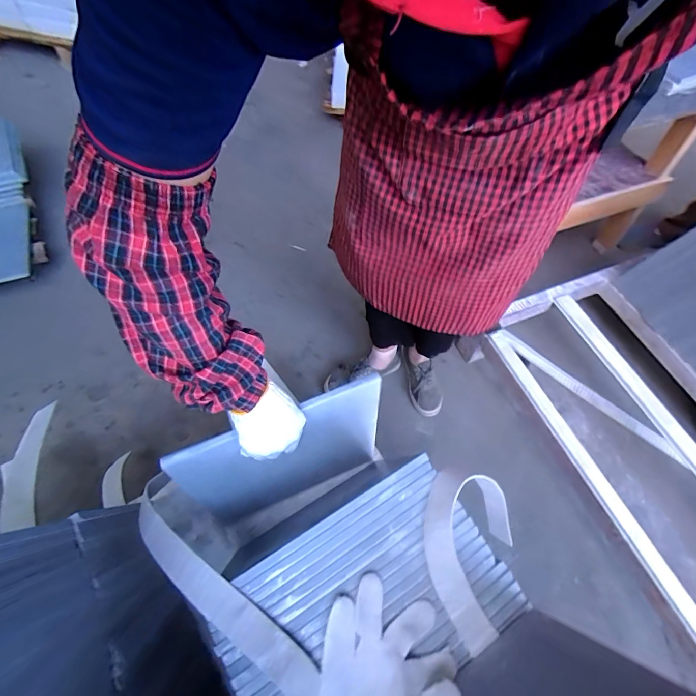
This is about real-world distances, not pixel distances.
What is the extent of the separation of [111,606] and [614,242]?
5.486 feet

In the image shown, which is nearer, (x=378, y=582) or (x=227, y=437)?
(x=378, y=582)

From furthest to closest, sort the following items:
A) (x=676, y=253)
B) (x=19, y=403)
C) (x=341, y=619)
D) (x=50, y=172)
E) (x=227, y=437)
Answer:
1. (x=50, y=172)
2. (x=19, y=403)
3. (x=676, y=253)
4. (x=227, y=437)
5. (x=341, y=619)

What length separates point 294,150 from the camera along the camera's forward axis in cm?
153.3

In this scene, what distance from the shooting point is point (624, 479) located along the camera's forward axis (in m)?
1.007

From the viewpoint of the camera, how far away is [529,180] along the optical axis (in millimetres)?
476

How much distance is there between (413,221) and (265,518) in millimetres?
594

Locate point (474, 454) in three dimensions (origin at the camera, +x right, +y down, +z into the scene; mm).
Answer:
(339, 283, 1030)

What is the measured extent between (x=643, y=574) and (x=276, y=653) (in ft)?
2.594

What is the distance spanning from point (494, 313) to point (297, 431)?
17.45 inches

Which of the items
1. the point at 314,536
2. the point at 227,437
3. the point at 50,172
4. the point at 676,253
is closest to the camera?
the point at 314,536

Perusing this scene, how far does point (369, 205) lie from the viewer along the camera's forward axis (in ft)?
1.919

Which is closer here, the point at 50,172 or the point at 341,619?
the point at 341,619

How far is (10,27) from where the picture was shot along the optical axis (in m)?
1.491

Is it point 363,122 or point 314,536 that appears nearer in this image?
point 314,536

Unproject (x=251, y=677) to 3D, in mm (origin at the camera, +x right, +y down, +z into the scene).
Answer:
(-98, 336, 393)

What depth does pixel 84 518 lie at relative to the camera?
1.543ft

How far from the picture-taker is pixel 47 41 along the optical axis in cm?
155.8

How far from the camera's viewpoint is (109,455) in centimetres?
96.4

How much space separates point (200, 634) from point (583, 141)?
88.7cm

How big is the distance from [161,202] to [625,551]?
101.2 cm

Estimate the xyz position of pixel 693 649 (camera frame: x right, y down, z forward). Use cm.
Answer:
(65.3, 57.0, 72.9)

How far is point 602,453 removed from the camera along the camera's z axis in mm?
1048
